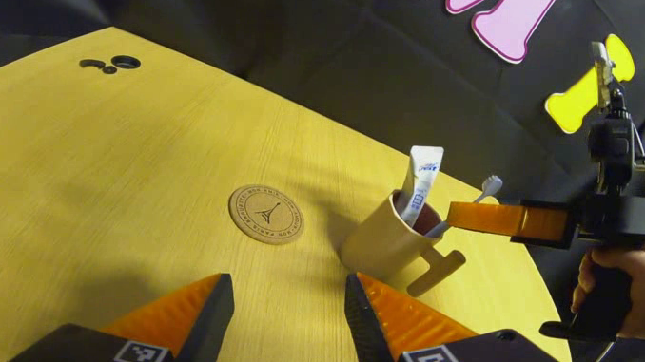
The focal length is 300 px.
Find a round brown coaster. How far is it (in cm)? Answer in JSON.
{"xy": [266, 214], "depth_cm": 32.5}
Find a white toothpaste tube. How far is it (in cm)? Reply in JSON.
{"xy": [423, 171], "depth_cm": 29.8}
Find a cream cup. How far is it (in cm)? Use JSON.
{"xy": [387, 242], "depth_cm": 27.2}
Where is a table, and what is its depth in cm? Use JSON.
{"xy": [49, 176], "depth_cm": 22.2}
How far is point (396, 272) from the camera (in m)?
0.29
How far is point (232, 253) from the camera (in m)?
0.26
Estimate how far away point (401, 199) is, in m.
0.31
